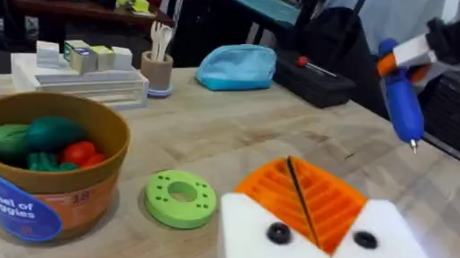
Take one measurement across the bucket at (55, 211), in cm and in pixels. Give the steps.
Real size ≈ 15.3 cm
Opposite edges: (47, 93), (47, 239)
Size in the image = 239 - 93 = 146 px
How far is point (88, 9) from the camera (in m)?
1.35
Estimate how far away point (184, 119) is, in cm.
59.3
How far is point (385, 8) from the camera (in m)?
1.98
